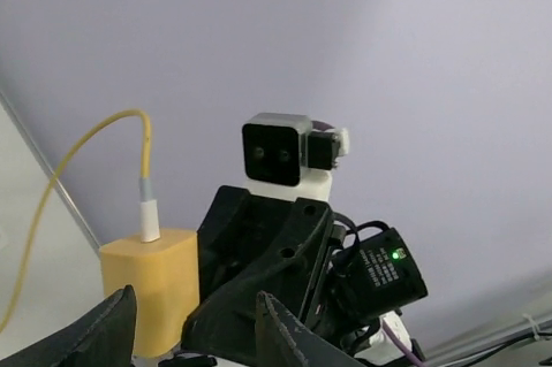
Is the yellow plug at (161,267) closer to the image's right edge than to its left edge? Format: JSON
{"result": "no"}
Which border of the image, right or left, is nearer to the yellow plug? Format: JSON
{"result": "left"}
